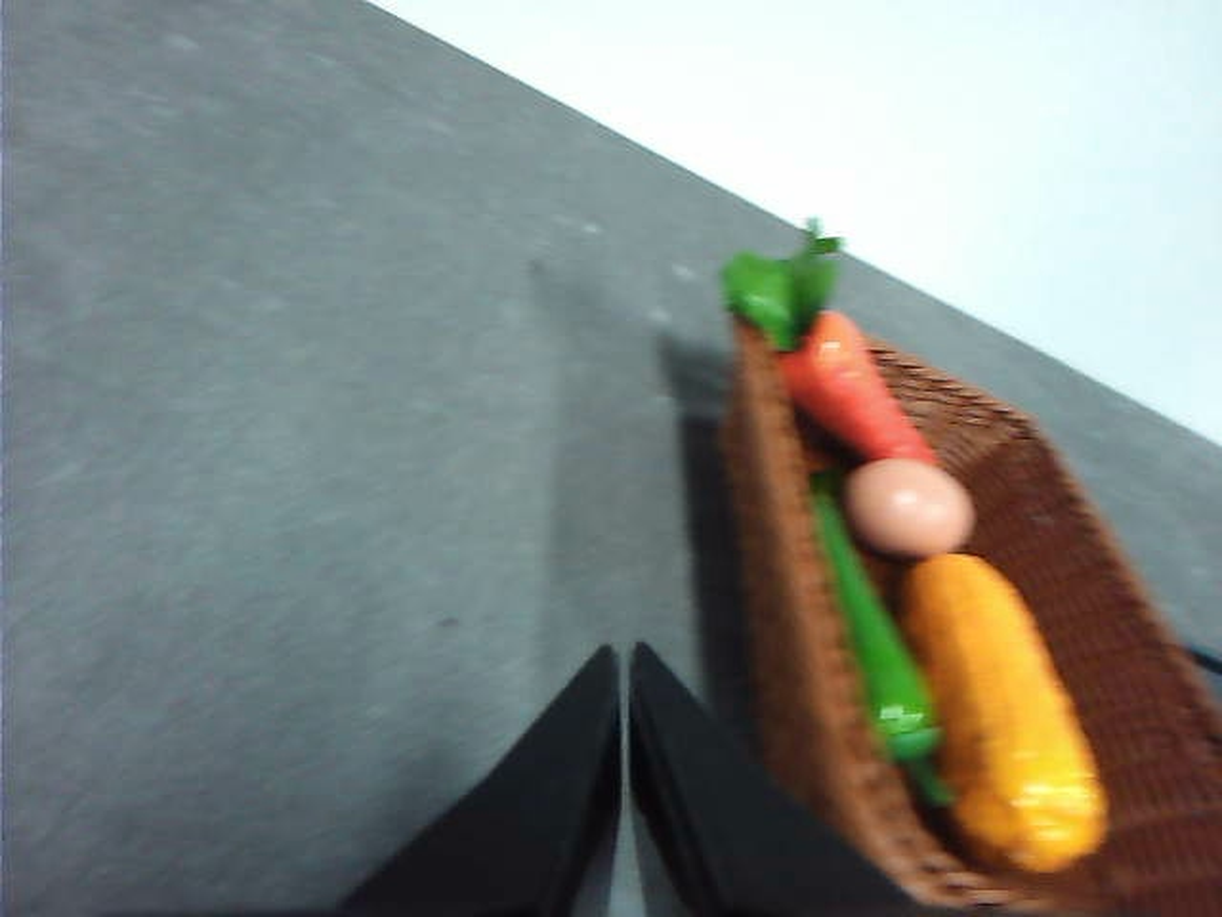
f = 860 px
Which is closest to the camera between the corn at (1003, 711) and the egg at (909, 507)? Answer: the corn
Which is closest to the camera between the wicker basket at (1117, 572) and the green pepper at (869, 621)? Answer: the green pepper
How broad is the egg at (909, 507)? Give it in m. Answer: The egg at (909, 507): about 0.056 m.
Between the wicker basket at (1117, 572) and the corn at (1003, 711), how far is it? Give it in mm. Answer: Estimated: 143 mm.
